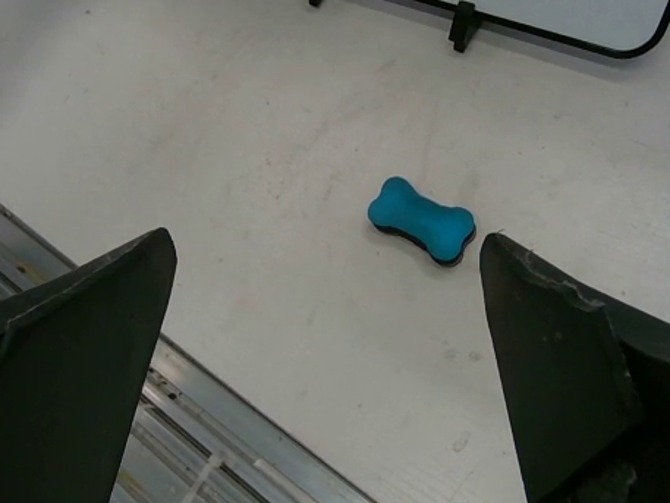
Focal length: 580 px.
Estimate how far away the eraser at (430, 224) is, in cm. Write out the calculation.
True size ≈ 7.1 cm
Edge pixels: (378, 195), (466, 244)
Size in the image = √((466 − 378)² + (244 − 195)²) = 101 px
Depth = focal length × true size ÷ size in the image = 580 × 7.1 ÷ 101 = 40.8 cm
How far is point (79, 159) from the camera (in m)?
0.534
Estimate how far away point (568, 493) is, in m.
0.092
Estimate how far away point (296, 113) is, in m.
0.483
